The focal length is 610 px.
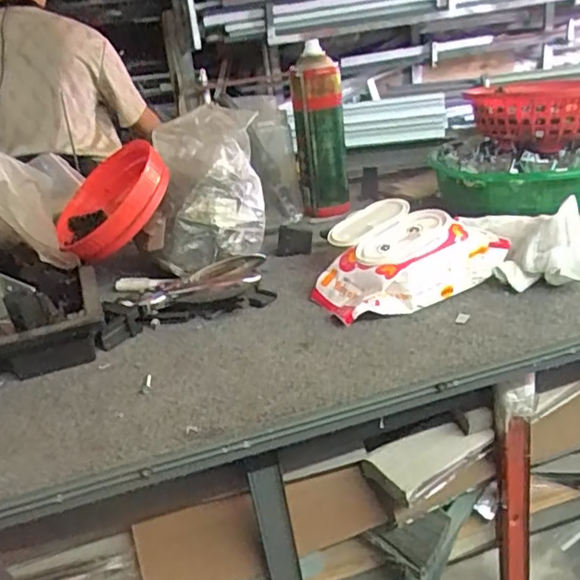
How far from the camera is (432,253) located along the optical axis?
0.535m

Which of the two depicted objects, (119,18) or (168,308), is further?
(119,18)

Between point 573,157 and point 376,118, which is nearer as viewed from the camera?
point 573,157

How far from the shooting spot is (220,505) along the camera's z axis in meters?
0.550

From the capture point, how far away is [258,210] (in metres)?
0.662

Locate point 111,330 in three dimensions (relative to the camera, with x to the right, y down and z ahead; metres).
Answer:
(-0.159, 0.036, 0.548)

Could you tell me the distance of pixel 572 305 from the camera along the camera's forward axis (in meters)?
0.532

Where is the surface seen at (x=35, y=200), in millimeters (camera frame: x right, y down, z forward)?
(-246, -87, 593)

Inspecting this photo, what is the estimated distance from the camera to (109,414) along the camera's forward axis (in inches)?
18.05

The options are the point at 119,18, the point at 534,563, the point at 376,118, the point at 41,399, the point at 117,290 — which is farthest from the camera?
the point at 119,18

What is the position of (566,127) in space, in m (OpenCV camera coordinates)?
(0.293, -0.172, 0.649)

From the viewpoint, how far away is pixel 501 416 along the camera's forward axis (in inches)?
21.77

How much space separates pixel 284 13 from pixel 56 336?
4.795 ft

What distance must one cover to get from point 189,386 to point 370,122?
0.756 metres

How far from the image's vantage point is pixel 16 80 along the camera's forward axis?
1395 mm

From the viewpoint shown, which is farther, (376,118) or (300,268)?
(376,118)

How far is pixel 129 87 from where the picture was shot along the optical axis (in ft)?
5.119

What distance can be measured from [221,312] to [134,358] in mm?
92

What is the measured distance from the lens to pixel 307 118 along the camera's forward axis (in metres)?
0.752

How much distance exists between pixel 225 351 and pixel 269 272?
0.162 m

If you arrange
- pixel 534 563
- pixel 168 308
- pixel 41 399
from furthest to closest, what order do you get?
1. pixel 534 563
2. pixel 168 308
3. pixel 41 399

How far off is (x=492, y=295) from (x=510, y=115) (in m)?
0.208

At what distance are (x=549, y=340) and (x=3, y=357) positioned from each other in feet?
1.445
